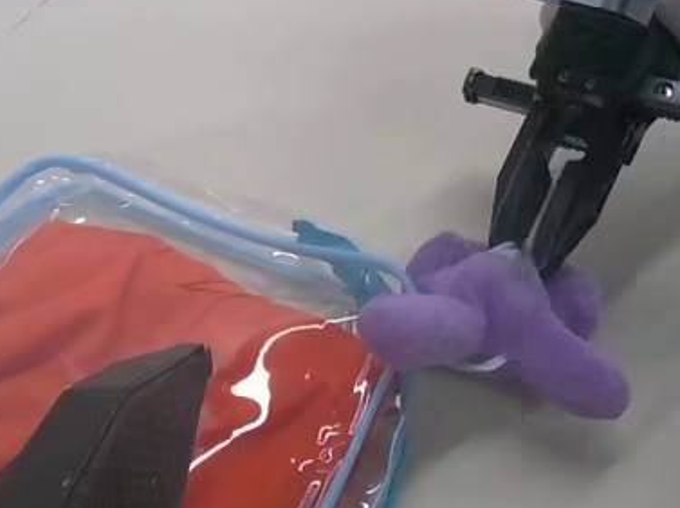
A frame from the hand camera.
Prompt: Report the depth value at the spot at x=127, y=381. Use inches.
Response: 3.2 inches

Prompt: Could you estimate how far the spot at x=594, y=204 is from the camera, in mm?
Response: 258 millimetres

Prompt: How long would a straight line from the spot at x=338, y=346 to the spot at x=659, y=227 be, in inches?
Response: 6.4 inches

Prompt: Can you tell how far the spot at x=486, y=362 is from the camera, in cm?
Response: 24.6 centimetres

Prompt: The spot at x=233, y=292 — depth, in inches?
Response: 10.5 inches

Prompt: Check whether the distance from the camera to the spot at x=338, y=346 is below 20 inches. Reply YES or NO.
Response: YES

